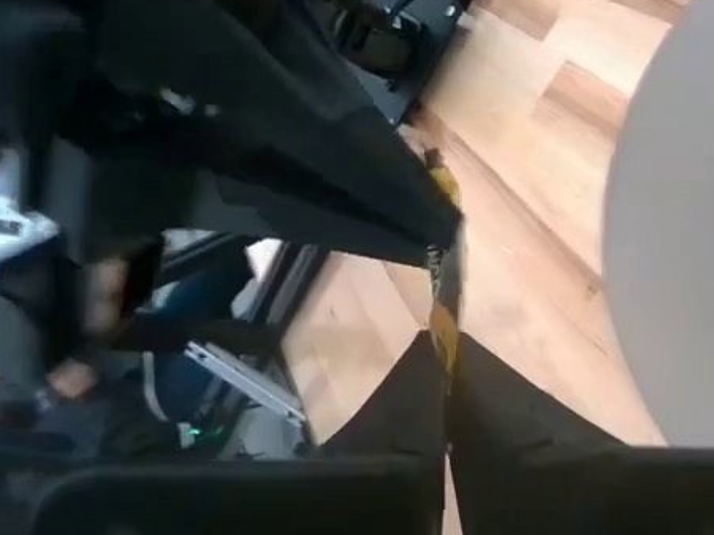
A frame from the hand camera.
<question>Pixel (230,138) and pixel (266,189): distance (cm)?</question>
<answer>2.0 centimetres.</answer>
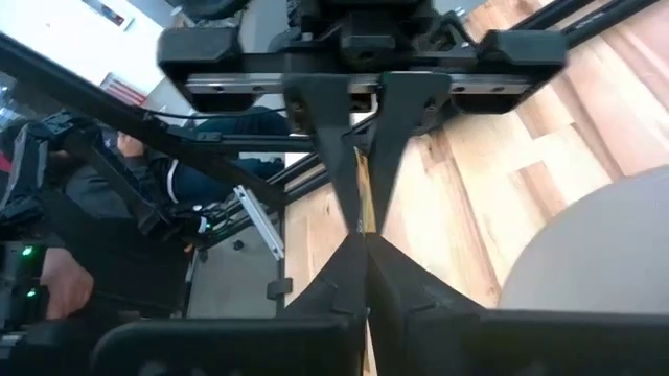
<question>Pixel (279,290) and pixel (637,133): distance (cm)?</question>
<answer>51.3 centimetres.</answer>
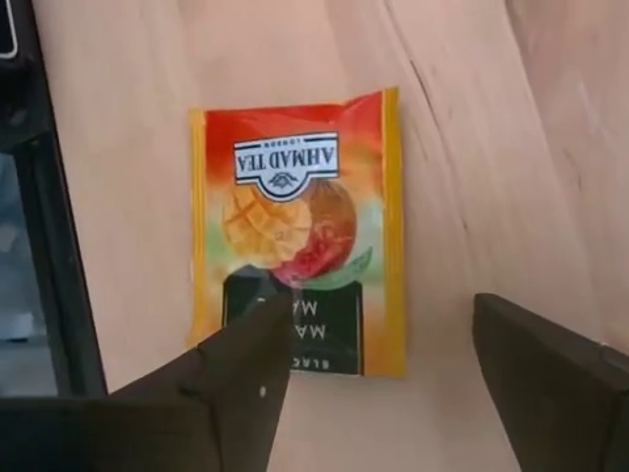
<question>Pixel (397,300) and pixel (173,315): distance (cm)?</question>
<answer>6.6 centimetres.</answer>
